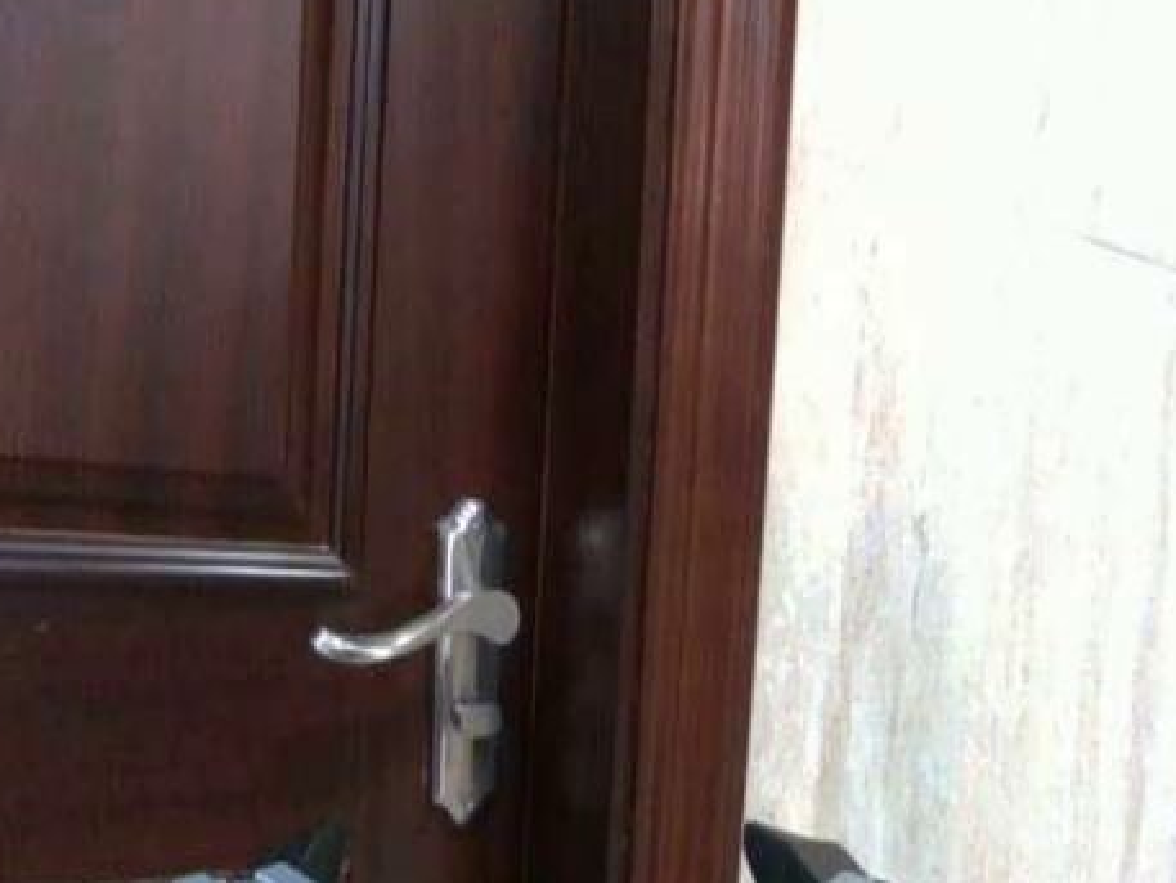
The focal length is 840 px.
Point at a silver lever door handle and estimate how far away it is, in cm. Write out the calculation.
Position in the image: (485, 613)
Endpoints: (312, 645), (518, 613)
Span in the image = √((518 - 312)² + (645 - 613)²) = 208 px
Actual span ≈ 11.7 cm
Distance = focal length × actual span / span in the image = 840 × 11.7 / 208 = 47.2 cm
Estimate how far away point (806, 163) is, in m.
0.49
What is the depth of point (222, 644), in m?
0.46
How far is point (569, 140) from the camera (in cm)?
51.2
